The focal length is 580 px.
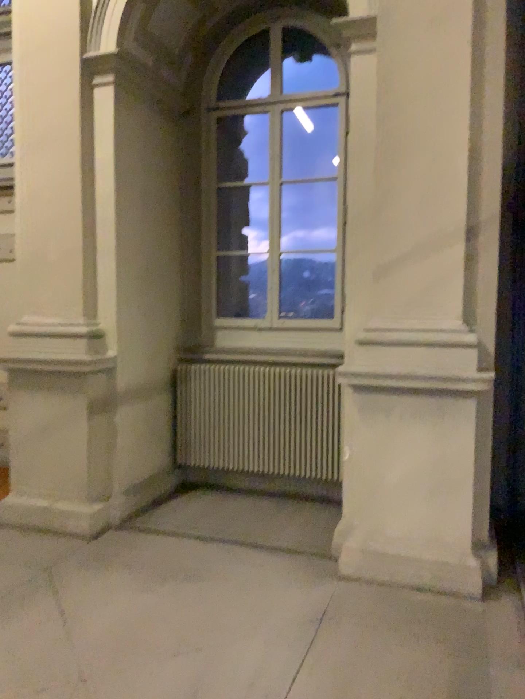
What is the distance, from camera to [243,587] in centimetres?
354

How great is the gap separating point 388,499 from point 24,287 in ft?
10.2

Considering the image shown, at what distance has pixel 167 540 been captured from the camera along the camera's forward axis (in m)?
4.23

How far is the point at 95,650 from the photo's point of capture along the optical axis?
287 cm

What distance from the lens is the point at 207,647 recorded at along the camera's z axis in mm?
2910

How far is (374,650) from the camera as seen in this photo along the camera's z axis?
2910 millimetres

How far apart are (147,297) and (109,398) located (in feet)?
3.03

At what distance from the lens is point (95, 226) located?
4.36m

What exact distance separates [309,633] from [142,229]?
323 centimetres

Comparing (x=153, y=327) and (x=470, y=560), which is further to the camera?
(x=153, y=327)

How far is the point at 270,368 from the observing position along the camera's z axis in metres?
4.88

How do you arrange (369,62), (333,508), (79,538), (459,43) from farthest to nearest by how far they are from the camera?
(333,508), (79,538), (369,62), (459,43)

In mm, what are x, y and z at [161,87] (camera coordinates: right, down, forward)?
(-811, -2067, 4727)

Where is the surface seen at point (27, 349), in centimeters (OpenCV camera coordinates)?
(-172, 6, 429)

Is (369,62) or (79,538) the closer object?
(369,62)

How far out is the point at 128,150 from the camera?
459 centimetres

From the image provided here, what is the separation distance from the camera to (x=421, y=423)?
348 cm

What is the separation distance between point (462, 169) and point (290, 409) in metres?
2.30

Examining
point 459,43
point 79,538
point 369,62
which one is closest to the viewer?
point 459,43

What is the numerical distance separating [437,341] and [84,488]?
2.76 metres

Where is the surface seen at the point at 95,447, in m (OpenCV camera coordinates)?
(-1.25, 0.80, 4.39)

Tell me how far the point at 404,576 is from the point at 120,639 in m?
1.68
